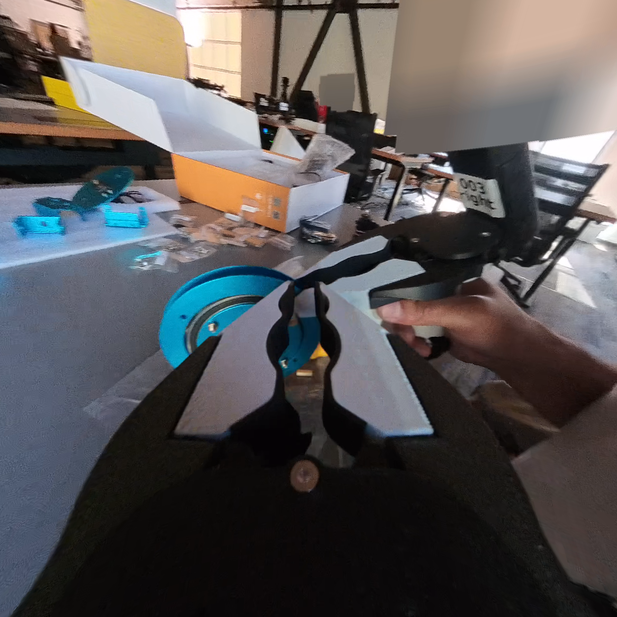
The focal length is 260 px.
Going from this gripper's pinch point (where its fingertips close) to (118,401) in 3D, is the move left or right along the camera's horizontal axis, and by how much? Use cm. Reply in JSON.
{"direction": "left", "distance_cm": 15.1}

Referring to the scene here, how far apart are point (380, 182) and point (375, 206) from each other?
1.118 meters

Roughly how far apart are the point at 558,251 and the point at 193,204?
2.512 meters

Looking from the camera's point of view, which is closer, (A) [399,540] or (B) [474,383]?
(A) [399,540]

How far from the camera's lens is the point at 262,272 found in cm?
17.5

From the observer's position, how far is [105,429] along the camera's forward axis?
18.9cm

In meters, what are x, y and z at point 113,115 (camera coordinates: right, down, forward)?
(-0.420, -0.415, 0.558)

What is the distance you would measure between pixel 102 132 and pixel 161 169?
3.303 feet

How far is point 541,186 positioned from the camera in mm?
1711

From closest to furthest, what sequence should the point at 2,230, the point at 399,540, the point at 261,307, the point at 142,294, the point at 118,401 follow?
the point at 399,540, the point at 261,307, the point at 118,401, the point at 142,294, the point at 2,230

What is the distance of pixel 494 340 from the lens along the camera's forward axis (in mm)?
203

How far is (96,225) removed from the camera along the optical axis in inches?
15.84

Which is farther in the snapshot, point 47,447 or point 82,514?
point 47,447

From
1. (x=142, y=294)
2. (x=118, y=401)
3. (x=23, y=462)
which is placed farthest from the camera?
(x=142, y=294)

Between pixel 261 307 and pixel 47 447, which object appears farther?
pixel 47 447

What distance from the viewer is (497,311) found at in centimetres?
19.5

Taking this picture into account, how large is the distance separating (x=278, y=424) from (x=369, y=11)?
24.845 feet

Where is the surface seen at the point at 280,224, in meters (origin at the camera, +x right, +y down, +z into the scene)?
(-0.056, -0.165, 0.511)

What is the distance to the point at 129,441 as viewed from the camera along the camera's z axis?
61 millimetres

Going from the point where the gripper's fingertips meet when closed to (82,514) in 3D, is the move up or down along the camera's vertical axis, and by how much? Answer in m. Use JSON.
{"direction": "down", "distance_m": 0.054}

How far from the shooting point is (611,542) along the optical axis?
147mm

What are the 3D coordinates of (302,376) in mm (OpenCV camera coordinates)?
(-6, 68, 259)

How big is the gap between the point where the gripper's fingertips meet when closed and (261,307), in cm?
5.0

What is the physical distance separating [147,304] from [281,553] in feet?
1.030

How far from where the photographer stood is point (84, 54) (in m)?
4.207

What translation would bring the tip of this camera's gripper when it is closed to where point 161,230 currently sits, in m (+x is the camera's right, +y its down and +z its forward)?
(-0.246, -0.116, 0.280)

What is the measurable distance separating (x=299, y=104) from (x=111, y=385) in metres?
4.555
